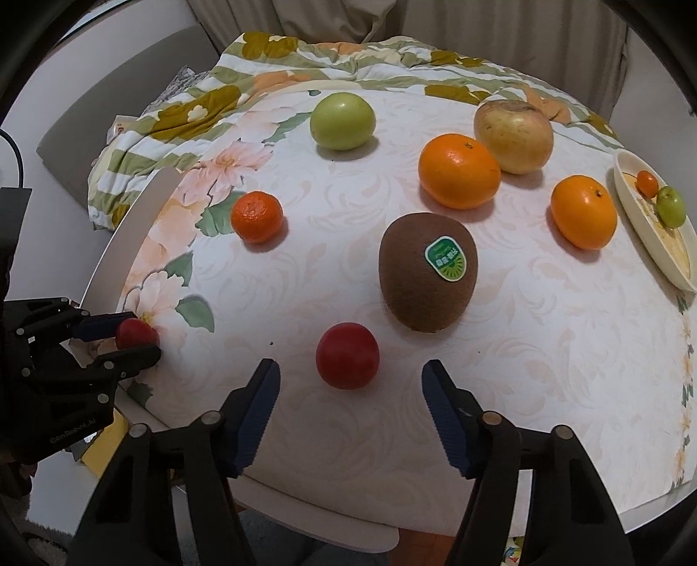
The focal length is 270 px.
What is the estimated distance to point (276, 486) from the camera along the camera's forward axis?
11.2 cm

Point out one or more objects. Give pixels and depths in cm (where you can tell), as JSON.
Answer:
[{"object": "cream plate", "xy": [677, 261]}, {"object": "green apple", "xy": [342, 122], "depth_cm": 17.5}, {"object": "mandarin", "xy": [256, 216], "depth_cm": 15.7}, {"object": "yellowish apple", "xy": [514, 136], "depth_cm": 14.0}, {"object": "kiwi", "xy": [428, 272], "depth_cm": 11.4}, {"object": "small orange fruit", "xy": [647, 183]}]

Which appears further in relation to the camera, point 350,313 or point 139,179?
point 139,179

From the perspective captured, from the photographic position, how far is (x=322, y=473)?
0.116m

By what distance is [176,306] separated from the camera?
6.66 inches

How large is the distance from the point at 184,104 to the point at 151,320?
0.909 m

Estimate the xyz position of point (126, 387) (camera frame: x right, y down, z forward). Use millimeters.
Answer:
(-155, 62, 131)

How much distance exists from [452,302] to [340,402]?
0.075m

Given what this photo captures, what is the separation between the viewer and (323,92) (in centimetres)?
27.0

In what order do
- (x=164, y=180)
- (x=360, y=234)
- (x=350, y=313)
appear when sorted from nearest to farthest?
(x=350, y=313) → (x=360, y=234) → (x=164, y=180)

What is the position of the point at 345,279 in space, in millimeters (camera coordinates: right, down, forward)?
(-2, -11, 160)

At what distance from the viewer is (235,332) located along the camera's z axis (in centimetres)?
15.5

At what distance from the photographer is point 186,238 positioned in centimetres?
19.4

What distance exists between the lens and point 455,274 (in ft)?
0.372

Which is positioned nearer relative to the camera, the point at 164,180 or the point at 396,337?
the point at 396,337

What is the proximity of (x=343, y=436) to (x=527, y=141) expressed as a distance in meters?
0.228

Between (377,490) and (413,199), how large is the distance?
18.5 cm

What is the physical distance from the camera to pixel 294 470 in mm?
117
